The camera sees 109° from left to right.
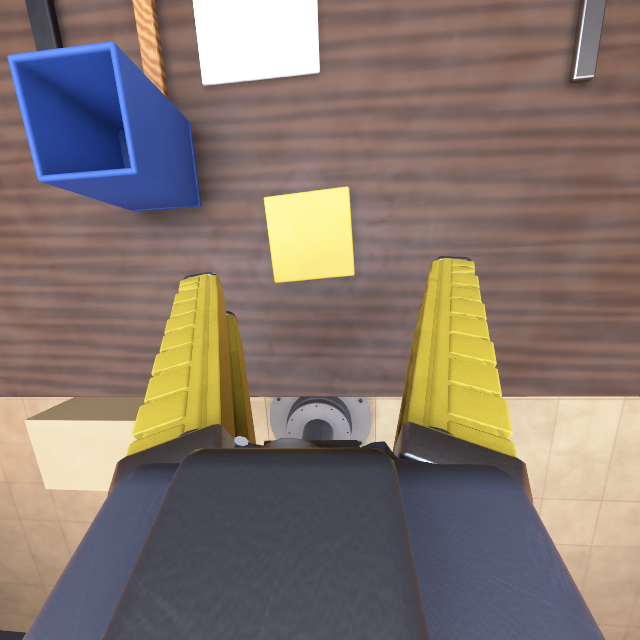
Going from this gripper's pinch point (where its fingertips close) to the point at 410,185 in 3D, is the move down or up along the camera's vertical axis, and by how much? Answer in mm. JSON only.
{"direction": "up", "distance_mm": 101}

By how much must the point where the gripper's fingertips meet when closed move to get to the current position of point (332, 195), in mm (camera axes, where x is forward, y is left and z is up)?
(50, -9, 91)

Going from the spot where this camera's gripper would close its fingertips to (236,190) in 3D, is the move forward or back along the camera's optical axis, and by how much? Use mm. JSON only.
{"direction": "forward", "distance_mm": 63}

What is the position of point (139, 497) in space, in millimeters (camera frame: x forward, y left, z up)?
(47, 38, -37)

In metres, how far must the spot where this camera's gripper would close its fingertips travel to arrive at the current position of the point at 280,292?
0.088

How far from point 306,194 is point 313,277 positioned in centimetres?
7.1

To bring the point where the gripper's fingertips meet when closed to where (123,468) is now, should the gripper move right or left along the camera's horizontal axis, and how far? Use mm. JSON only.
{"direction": "left", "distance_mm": 49}

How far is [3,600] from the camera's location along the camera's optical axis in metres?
1.729

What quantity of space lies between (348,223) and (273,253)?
0.073 meters

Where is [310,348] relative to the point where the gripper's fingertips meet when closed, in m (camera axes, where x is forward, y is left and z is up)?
(0.086, 0.012, -0.046)

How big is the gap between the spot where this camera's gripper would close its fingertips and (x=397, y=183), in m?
0.133

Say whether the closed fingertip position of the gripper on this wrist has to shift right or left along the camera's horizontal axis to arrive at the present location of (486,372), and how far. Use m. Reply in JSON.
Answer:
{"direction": "right", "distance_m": 0.047}

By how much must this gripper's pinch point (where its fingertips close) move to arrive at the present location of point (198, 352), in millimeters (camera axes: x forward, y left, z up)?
(-61, 47, -29)

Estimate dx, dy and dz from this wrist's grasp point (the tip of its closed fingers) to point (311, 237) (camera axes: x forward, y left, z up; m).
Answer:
(0.058, 0.010, 0.058)

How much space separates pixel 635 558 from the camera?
127.3 centimetres

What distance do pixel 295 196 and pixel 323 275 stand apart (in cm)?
7.2

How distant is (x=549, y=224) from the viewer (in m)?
0.196

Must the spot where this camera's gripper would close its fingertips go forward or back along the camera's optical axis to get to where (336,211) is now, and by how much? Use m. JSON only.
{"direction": "forward", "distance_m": 0.053}

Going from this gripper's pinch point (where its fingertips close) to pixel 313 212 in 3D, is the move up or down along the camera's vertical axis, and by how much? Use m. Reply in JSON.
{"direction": "up", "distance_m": 0.078}

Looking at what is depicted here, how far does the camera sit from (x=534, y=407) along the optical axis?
115.1cm
